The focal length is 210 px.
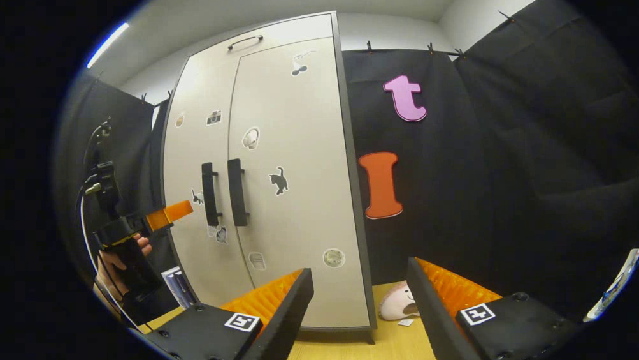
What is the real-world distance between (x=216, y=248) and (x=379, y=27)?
151.6 centimetres

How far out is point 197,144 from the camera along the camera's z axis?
0.412 m

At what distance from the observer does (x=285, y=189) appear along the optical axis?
38.1 cm

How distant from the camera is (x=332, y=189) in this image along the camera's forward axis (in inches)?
14.60

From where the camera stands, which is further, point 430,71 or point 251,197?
point 430,71

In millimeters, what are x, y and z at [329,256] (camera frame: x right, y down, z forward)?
(15, 168, 370)

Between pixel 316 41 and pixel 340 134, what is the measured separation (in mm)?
287

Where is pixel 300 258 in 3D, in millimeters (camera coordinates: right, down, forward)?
(-42, 176, 376)

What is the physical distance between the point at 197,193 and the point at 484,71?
125.4 cm

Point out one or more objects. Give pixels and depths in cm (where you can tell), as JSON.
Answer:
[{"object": "pale plush toy", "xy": [398, 303]}, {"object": "cabinet", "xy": [275, 187], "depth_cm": 38.3}, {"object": "small box", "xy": [174, 285]}]

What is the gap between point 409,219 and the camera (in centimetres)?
80.3

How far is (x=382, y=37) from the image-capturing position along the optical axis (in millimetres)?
868

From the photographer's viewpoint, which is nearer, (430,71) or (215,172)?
(215,172)

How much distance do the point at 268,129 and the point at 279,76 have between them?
141 millimetres

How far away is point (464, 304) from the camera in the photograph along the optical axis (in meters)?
0.064

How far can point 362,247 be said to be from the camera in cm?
36.2

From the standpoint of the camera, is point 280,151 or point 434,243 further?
point 434,243

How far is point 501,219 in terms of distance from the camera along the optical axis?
649 millimetres
